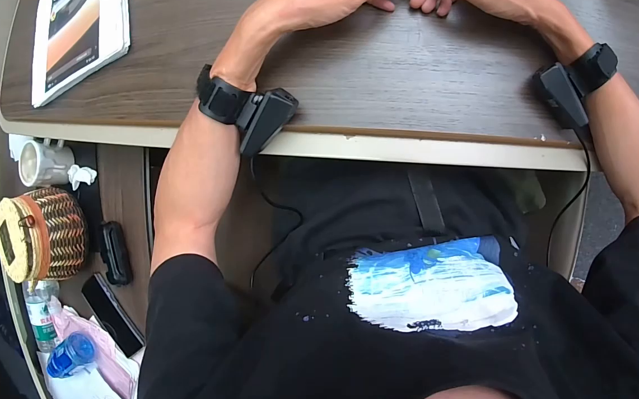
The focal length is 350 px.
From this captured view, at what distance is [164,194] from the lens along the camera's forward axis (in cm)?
33.4

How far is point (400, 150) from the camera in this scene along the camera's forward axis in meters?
0.336

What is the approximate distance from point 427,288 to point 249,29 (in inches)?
10.88

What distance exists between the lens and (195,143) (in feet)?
0.989

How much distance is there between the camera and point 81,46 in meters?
0.375

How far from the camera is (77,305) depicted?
1.842ft

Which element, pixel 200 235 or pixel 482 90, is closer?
pixel 482 90

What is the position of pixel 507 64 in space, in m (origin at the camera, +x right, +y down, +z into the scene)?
(0.196, -0.137, 0.299)

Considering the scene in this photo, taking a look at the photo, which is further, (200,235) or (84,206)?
(84,206)

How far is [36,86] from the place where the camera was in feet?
1.310

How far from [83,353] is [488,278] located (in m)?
0.724

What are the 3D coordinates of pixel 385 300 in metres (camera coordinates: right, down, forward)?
(0.060, 0.093, 0.303)

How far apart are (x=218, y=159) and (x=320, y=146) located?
0.340ft

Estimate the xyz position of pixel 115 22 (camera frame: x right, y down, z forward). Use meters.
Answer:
(-0.278, -0.230, 0.358)

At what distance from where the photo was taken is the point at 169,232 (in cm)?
33.8

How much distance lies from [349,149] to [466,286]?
17.7 centimetres

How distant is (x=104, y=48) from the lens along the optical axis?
0.365 m

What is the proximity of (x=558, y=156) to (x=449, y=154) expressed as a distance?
12.9 cm

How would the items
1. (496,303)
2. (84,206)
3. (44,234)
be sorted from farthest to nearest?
1. (84,206)
2. (44,234)
3. (496,303)

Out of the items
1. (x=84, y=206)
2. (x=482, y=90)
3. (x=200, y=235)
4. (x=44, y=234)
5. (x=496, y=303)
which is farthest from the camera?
(x=84, y=206)

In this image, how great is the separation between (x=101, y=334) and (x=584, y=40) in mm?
879

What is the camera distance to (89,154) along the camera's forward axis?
0.529m
